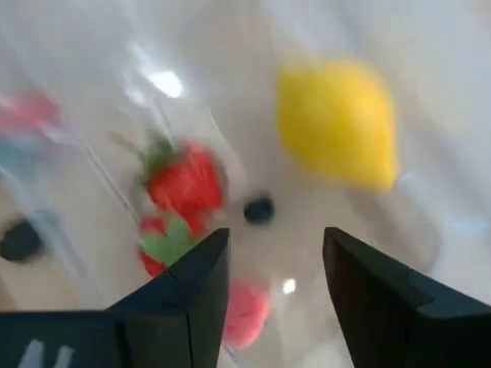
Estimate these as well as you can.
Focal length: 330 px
Q: Is the yellow toy lemon positioned to the left or right of the gripper in this frame?
A. left
B. right
A: B. right
Q: how far till the fingertips are even with the yellow toy lemon
A. 2.7 cm
B. 1.7 cm
C. 4.5 cm
D. 1.0 cm
A: A. 2.7 cm
